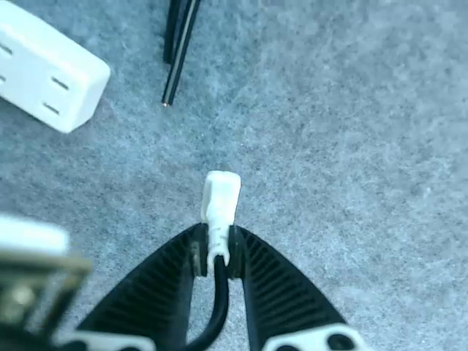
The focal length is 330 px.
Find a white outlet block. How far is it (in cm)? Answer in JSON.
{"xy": [44, 73], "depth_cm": 12.2}
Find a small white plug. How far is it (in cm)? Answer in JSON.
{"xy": [220, 201], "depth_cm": 13.9}
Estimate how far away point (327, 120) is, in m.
0.15
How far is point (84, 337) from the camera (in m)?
0.07
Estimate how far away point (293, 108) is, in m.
0.15
